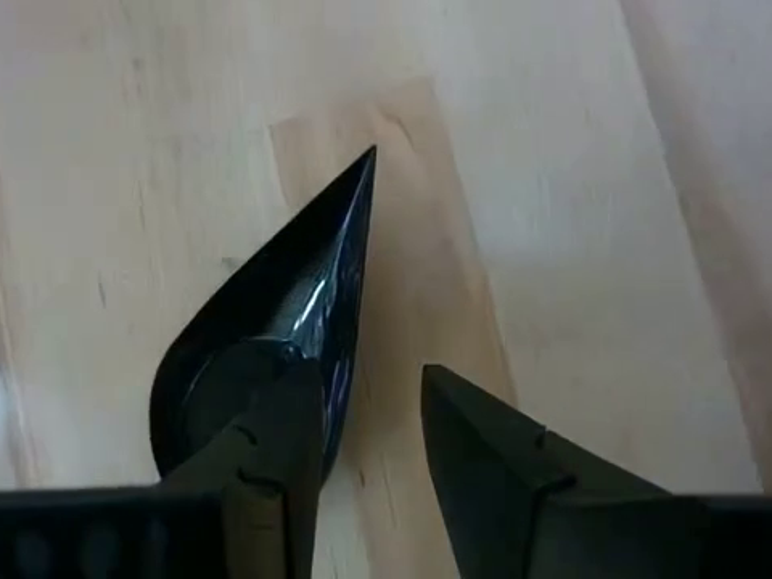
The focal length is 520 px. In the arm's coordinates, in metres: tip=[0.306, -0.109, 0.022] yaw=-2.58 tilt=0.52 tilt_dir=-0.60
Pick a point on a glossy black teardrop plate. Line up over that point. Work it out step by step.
Glossy black teardrop plate: pixel (277, 320)
Going straight down, the gripper lands at: (391, 380)
Error right in the picture ≈ -0.023 m
Error up in the picture ≈ 0.014 m
Picture right, in the arm's axes = (cos(yaw), sin(yaw)) = (cos(-2.58), sin(-2.58)) = (-0.846, -0.533)
Picture up, in the arm's axes = (-sin(yaw), cos(yaw)) = (0.533, -0.846)
Move = error right × picture right + error up × picture up = -0.023 × (-0.846, -0.533) + 0.014 × (0.533, -0.846) = (0.027, 0.000) m
Target = tip + move = (0.306, -0.109) + (0.027, 0.000) = (0.333, -0.109) m
Length of the move = √(0.027² + 0.000²) = 0.027 m
Lined up before moving (within 0.02 m)? 0.027 ≥ 0.02, so no
